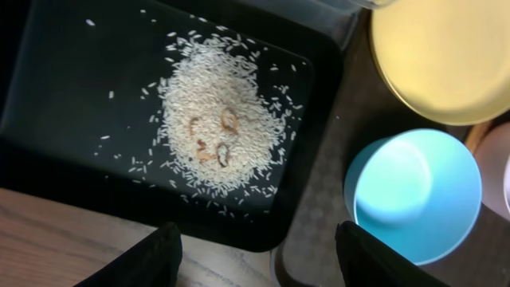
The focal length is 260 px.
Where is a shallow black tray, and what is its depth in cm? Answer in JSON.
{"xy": [52, 123], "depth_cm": 22.4}
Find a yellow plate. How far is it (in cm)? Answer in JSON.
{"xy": [441, 38], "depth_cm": 25.3}
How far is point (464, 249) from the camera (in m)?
0.29
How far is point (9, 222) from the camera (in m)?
0.23
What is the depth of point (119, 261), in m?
0.07
